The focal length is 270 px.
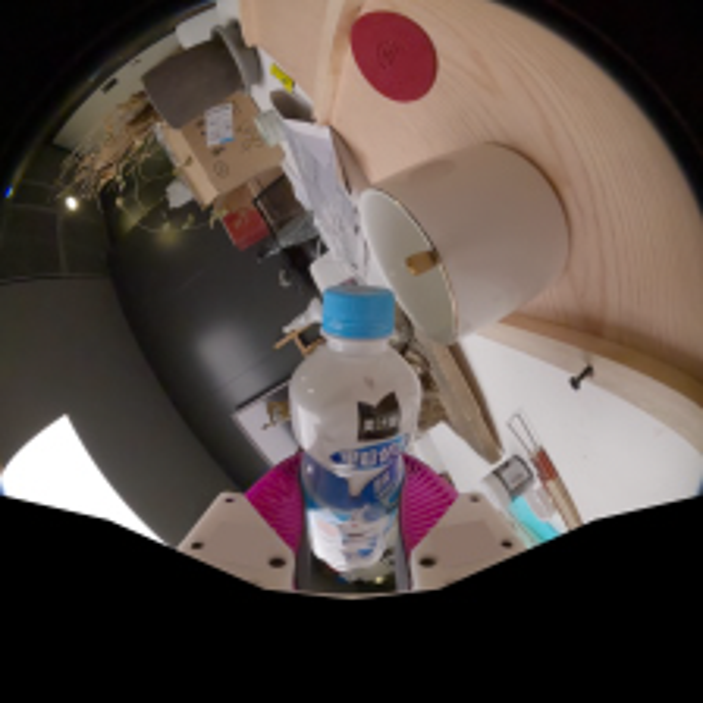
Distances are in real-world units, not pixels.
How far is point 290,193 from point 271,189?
133 millimetres

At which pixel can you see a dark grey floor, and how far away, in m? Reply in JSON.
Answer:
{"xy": [127, 331], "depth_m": 2.099}

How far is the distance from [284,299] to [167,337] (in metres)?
1.273

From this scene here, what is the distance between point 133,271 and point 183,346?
1.082m

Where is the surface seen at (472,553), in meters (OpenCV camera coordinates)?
(0.037, 0.063, 0.060)

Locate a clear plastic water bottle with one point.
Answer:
(353, 409)

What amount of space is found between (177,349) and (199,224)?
1243mm

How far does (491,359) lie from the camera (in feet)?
0.847

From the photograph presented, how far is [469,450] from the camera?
0.552 m

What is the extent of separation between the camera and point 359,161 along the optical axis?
0.261 m

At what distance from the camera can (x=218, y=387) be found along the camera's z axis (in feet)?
7.849

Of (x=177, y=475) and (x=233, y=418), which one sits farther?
(x=233, y=418)

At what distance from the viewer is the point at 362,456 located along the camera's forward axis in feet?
0.319

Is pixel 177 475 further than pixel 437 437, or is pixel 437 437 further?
pixel 177 475

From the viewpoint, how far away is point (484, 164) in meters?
0.084

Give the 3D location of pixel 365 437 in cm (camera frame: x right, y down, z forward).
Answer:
(0.4, 3.1, 9.4)

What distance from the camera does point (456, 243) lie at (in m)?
0.083

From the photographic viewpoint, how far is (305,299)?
7.666 feet

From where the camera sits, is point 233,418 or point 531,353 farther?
point 233,418
